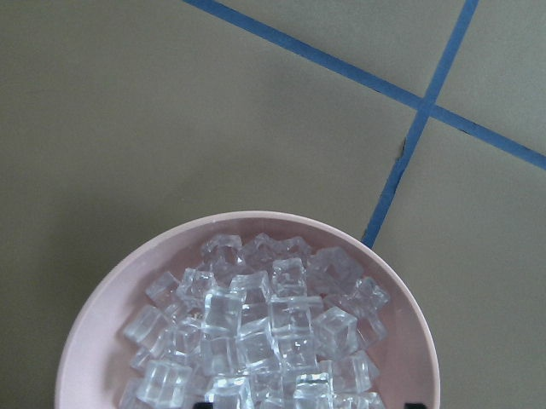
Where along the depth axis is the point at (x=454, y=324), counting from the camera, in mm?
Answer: 317 mm
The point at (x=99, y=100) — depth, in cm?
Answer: 29.0 cm
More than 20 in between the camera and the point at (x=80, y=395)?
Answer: no
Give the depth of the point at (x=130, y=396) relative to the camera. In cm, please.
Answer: 24.9 cm
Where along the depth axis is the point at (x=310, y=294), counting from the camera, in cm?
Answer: 25.0 cm
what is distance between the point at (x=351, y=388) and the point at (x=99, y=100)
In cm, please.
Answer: 26.3 cm
